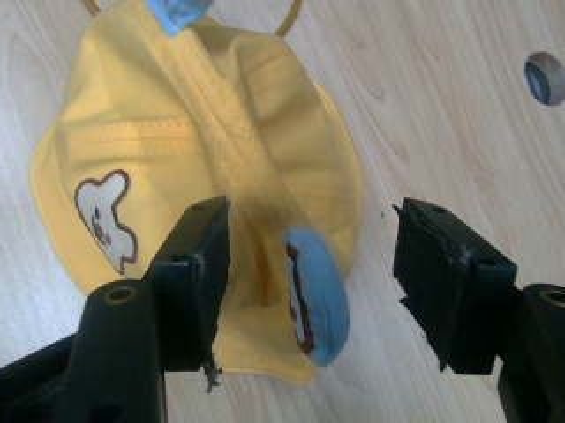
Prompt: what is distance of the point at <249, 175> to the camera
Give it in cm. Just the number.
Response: 13.0

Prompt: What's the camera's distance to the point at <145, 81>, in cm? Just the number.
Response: 14.9

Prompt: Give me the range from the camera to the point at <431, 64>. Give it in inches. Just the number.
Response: 12.1

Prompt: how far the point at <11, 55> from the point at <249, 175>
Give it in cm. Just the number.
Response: 19.3

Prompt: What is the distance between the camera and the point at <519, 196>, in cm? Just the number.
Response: 31.6

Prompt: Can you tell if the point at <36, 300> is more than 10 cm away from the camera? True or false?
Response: True

